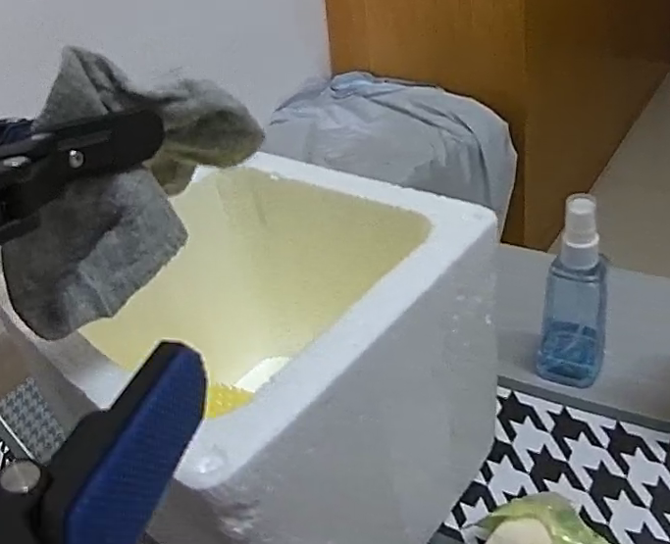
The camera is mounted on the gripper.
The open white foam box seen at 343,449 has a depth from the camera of 0.201 metres.
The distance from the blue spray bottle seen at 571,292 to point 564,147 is 1.486 metres.
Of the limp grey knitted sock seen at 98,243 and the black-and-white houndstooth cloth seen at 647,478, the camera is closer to the limp grey knitted sock.
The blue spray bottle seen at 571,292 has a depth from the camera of 0.337 metres.
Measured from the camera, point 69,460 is 0.083 metres away.
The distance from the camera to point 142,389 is 0.101 metres.
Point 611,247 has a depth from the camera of 1.727 metres.
